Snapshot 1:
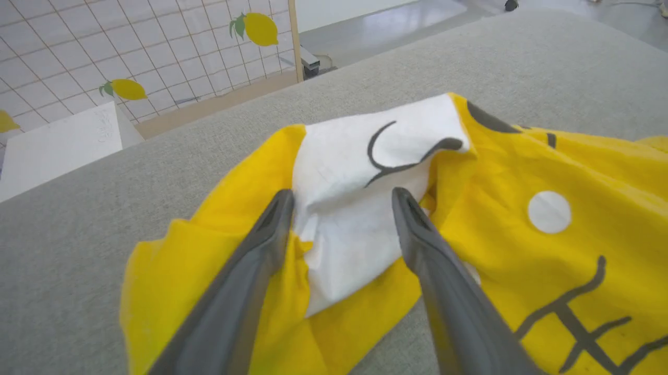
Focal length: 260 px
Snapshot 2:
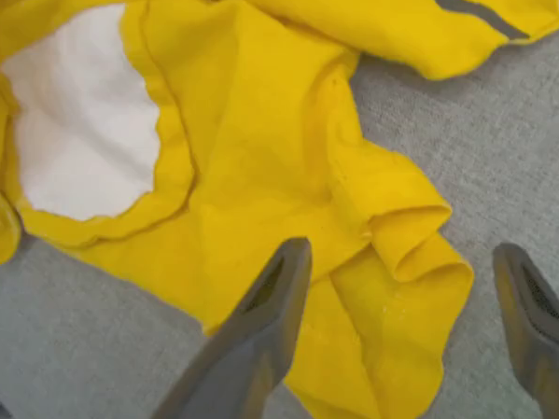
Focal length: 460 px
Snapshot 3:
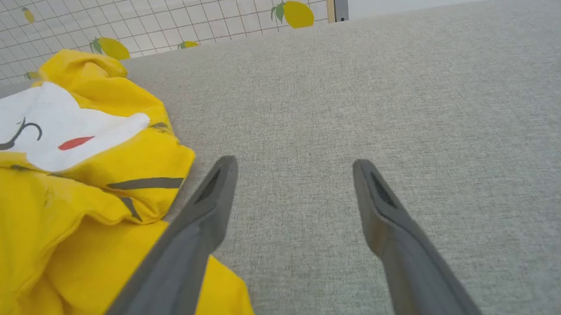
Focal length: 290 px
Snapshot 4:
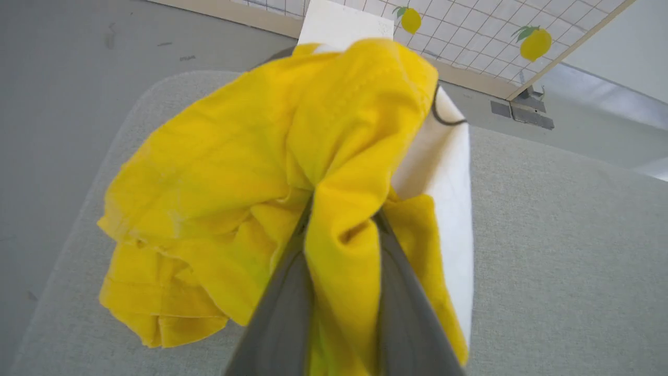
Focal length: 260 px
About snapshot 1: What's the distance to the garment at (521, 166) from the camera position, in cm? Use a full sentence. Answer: The camera is separated from the garment at (521, 166) by 12.3 centimeters.
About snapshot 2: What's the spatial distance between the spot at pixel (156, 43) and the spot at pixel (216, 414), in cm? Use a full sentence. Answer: The vector from the spot at pixel (156, 43) to the spot at pixel (216, 414) has a length of 11.5 centimeters.
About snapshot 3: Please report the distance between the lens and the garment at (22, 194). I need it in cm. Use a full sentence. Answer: The range from the camera to the garment at (22, 194) is 16.8 centimeters.
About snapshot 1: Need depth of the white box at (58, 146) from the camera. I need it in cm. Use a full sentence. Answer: Seen from the camera, the white box at (58, 146) lies at a depth of 46.2 centimeters.
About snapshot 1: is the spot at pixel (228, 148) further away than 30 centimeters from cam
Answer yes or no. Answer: no
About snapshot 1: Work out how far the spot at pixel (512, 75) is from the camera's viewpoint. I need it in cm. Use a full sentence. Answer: The depth at the spot at pixel (512, 75) is 25.5 centimeters.
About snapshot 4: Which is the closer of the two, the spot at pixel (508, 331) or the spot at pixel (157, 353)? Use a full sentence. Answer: Comparing the spot at pixel (508, 331) with the spot at pixel (157, 353), the nearer to the camera is the spot at pixel (157, 353).
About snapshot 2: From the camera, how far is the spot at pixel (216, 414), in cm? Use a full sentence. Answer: By my estimate, the spot at pixel (216, 414) is 6.8 centimeters from the camera.
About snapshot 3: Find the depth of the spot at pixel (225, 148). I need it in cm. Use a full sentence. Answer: Relative to the camera, the spot at pixel (225, 148) sits at a depth of 19.9 centimeters.
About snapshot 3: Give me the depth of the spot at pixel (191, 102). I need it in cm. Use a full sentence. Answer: The depth of the spot at pixel (191, 102) is 25.1 centimeters.
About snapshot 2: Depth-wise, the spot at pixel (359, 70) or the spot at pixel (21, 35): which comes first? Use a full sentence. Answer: When the spot at pixel (359, 70) and the spot at pixel (21, 35) are compared by distance to the camera, the closer is the spot at pixel (359, 70).
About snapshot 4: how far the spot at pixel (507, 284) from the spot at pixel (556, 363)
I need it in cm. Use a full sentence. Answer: As the crow flies, the spot at pixel (507, 284) to the spot at pixel (556, 363) is 7.2 centimeters.
